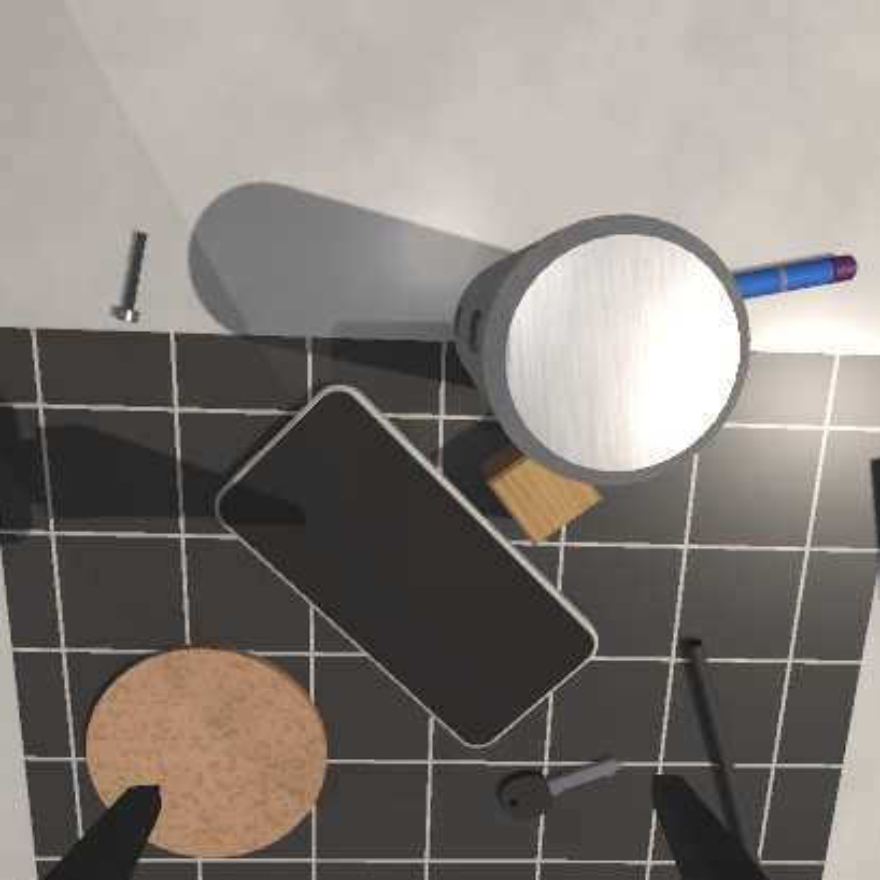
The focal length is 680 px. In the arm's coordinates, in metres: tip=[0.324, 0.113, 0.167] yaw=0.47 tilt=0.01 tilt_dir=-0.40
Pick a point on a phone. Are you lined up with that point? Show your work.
Phone: pixel (405, 566)
Spot straight below the gripper: (415, 553)
Gap right in the picture ≈ -0.004 m
Gap up in the picture ≈ -0.006 m
Picture right, in the arm's axes = (cos(yaw), sin(yaw)) = (cos(0.47), sin(0.47)) = (0.892, 0.453)
Picture up, in the arm's axes = (-sin(yaw), cos(yaw)) = (-0.453, 0.892)
Move = gap right × picture right + gap up × picture up = -0.004 × (0.892, 0.453) + (-0.006) × (-0.453, 0.892) = (-0.001, -0.007) m
Target = tip + move = (0.324, 0.113) + (-0.001, -0.007) = (0.323, 0.106) m
Length of the move = √((-0.001)² + (-0.007)²) = 0.007 m
Lined up (within 0.02 m)? 0.007 < 0.02, so yes
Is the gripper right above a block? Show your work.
Block: pixel (536, 493)
Spot straight below the gripper: (415, 553)
Gap right in the picture ≈ 0.044 m
Gap up in the picture ≈ 0.030 m
Picture right, in the arm's axes = (cos(yaw), sin(yaw)) = (cos(0.47), sin(0.47)) = (0.892, 0.453)
Picture up, in the arm's axes = (-sin(yaw), cos(yaw)) = (-0.453, 0.892)
Move = gap right × picture right + gap up × picture up = 0.044 × (0.892, 0.453) + 0.030 × (-0.453, 0.892) = (0.026, 0.047) m
Target = tip + move = (0.324, 0.113) + (0.026, 0.047) = (0.350, 0.160) m
Length of the move = √(0.026² + 0.047²) = 0.054 m
Lined up (within 0.02 m)? 0.054 ≥ 0.02, so no
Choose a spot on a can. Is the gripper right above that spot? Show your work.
Can: pixel (607, 347)
Spot straight below the gripper: (415, 553)
Gap right in the picture ≈ 0.039 m
Gap up in the picture ≈ 0.089 m
Picture right, in the arm's axes = (cos(yaw), sin(yaw)) = (cos(0.47), sin(0.47)) = (0.892, 0.453)
Picture up, in the arm's axes = (-sin(yaw), cos(yaw)) = (-0.453, 0.892)
Move = gap right × picture right + gap up × picture up = 0.039 × (0.892, 0.453) + 0.089 × (-0.453, 0.892) = (-0.006, 0.097) m
Target = tip + move = (0.324, 0.113) + (-0.006, 0.097) = (0.318, 0.210) m
Length of the move = √((-0.006)² + 0.097²) = 0.097 m
Lined up (within 0.02 m)? 0.097 ≥ 0.02, so no
